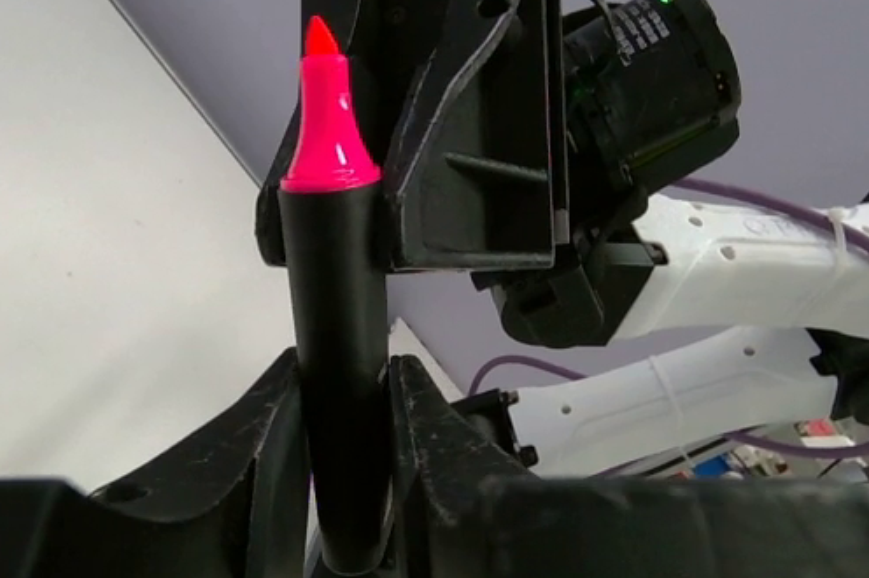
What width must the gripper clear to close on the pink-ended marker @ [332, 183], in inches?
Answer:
0.7
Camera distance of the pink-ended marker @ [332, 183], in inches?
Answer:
4.5
